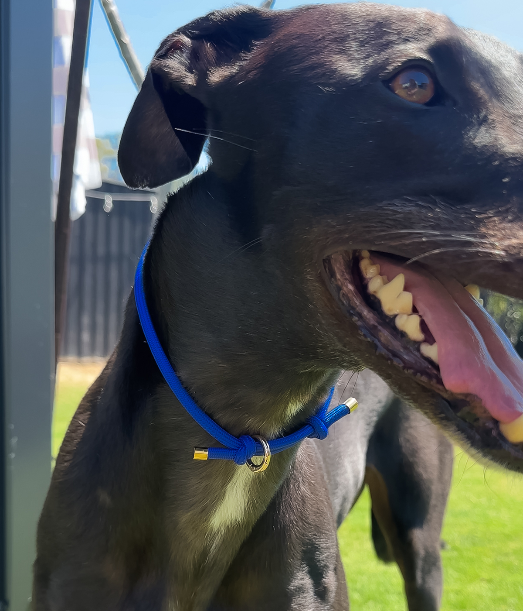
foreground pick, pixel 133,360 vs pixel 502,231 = pixel 502,231
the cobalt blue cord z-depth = 0.565m
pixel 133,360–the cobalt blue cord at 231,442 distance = 0.078m
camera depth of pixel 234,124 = 0.556m
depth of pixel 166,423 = 0.580m
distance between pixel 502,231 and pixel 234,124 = 0.165m
